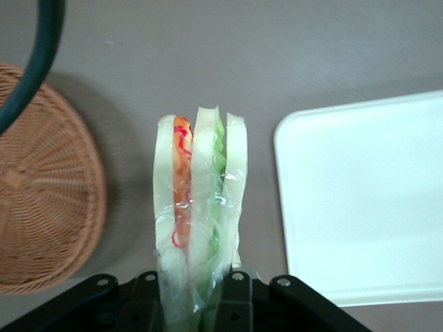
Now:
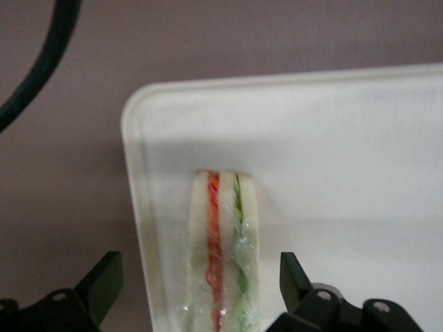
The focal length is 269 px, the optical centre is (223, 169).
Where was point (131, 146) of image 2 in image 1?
[279, 152]
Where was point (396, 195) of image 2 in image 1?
out of view
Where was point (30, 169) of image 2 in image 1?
hidden
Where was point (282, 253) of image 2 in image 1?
on the gripper
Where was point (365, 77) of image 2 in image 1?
[431, 96]
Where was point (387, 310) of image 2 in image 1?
on the gripper
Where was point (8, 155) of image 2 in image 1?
hidden
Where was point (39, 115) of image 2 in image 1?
hidden
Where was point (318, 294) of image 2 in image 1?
on the gripper
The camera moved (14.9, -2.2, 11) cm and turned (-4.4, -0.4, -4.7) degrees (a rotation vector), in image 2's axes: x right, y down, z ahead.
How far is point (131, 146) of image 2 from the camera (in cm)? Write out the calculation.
In image 1: (279, 152)
Lens distortion: small
Without the rotation = (279, 152) rotated by (4.4, 0.4, 4.7) degrees = (283, 136)
Shift in x = 283 - 131 = 152 px
Pixels from centre = 283 - 223 = 60 px
Depth = (focal length × move right - pixels from centre × move ahead) / shift = (269 × 14.9 - 60 × 11) / 152 = (4008.1 - 660) / 152 = 3348.1 / 152 = 22.0 cm
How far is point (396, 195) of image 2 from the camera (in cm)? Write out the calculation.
In image 1: out of view, so can't triangulate
Depth ≈ 21.2 cm
